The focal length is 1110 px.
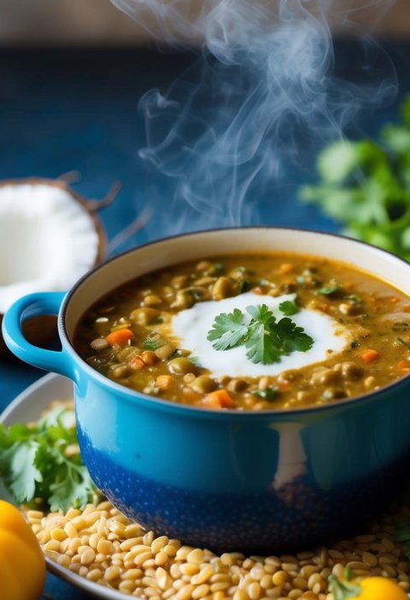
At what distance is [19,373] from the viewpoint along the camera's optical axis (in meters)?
3.04

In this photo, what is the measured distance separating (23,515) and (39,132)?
234cm

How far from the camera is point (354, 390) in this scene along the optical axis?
2085 millimetres

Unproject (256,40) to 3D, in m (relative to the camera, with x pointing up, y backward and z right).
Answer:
(0.99, -4.21, 0.20)

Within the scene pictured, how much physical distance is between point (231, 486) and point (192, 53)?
134 inches

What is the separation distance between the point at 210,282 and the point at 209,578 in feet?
2.24

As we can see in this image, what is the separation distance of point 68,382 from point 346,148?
141 cm

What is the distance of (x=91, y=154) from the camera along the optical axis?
415cm

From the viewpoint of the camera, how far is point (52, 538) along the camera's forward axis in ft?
7.25

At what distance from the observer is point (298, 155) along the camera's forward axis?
4.18m

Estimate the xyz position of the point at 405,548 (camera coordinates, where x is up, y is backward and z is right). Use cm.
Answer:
(-47, -210, 38)

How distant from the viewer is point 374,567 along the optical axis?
208 cm

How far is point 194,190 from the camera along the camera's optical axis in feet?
12.2

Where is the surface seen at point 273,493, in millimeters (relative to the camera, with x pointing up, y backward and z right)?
(-344, -1982, 121)

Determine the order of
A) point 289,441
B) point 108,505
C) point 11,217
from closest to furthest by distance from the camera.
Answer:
point 289,441 < point 108,505 < point 11,217

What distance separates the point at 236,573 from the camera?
6.80ft

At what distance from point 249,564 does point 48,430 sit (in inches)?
23.5

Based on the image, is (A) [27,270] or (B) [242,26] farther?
(B) [242,26]

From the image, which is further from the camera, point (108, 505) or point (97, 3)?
point (97, 3)

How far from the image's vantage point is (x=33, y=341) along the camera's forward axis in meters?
2.99

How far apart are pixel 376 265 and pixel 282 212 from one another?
4.29ft

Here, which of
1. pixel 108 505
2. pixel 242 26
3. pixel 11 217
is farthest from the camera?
pixel 242 26

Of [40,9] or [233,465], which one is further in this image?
[40,9]
